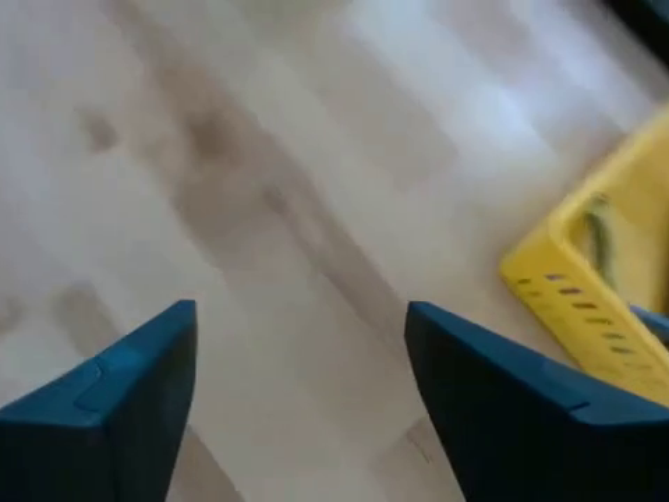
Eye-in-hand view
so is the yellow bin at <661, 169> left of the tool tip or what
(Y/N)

N

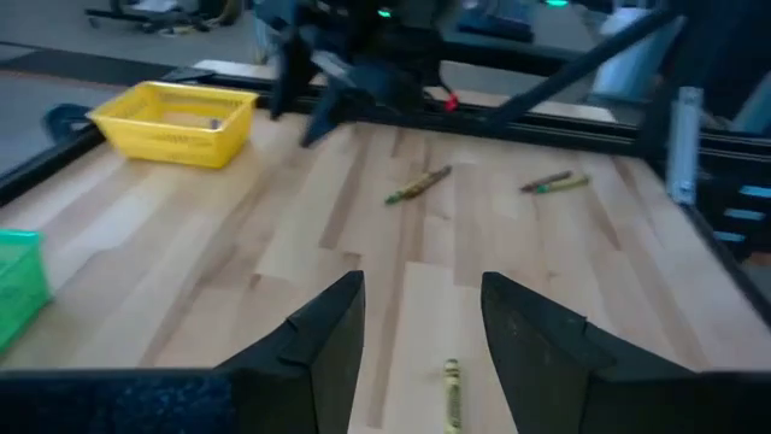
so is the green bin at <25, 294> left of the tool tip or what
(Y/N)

Y

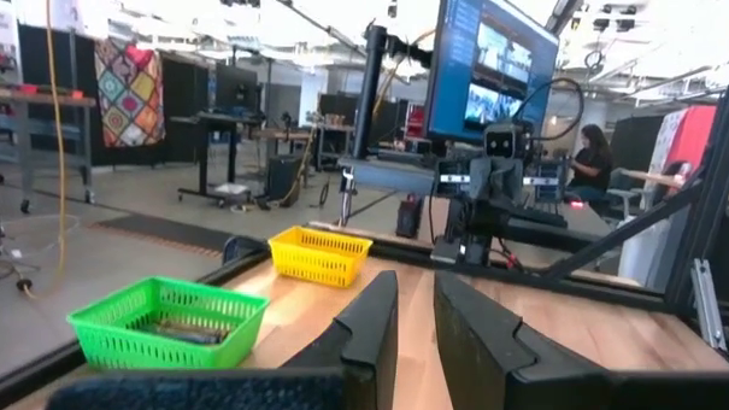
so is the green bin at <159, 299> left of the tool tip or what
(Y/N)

Y

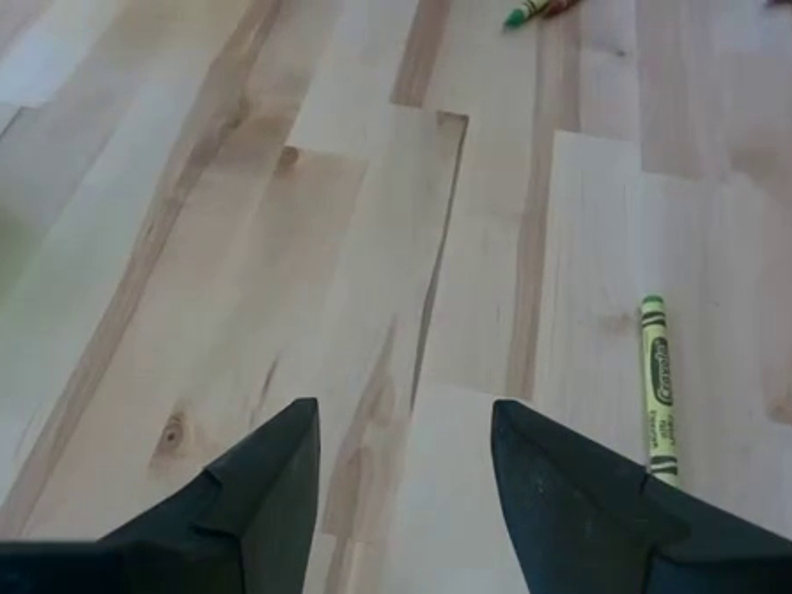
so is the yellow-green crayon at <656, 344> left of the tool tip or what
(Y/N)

N

